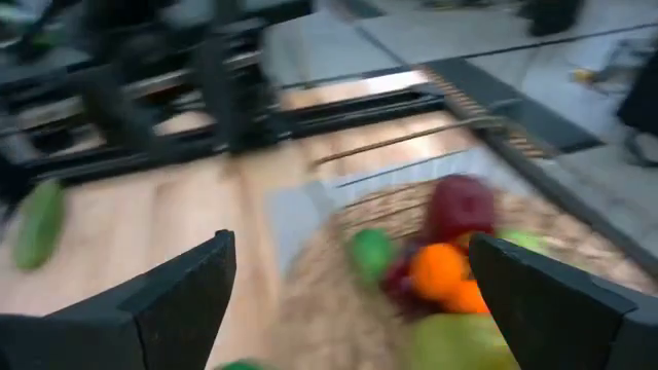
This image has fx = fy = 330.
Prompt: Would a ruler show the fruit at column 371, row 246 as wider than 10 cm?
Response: No.

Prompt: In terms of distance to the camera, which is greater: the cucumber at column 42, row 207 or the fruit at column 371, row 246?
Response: cucumber

